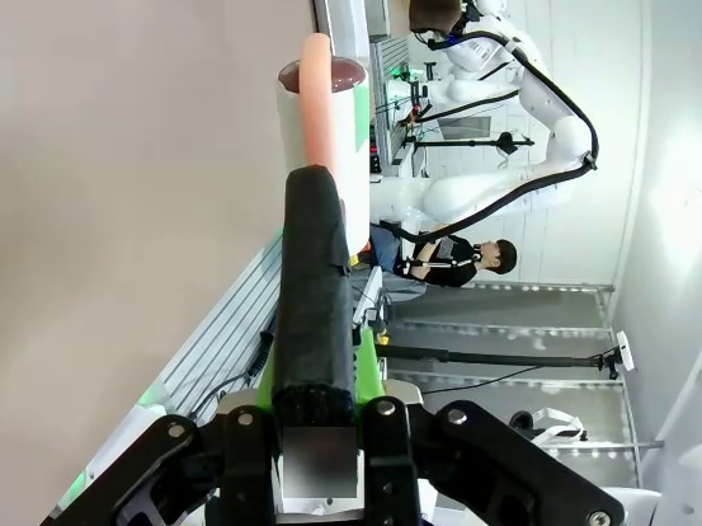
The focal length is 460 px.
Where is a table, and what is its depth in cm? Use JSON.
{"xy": [83, 170], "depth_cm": 30.8}
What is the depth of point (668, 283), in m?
2.645
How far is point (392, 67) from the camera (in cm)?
245.6
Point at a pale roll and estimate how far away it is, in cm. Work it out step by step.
Position in the image: (325, 107)
Endpoints: (300, 104), (332, 103)
Size in the image = √((332 − 300)² + (104 − 103)²) = 32 px
Actual size ≈ 1.3 cm
Depth = focal length × actual size ÷ size in the image = 460 × 1.3 ÷ 32 = 18.7 cm
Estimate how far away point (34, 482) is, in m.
0.259
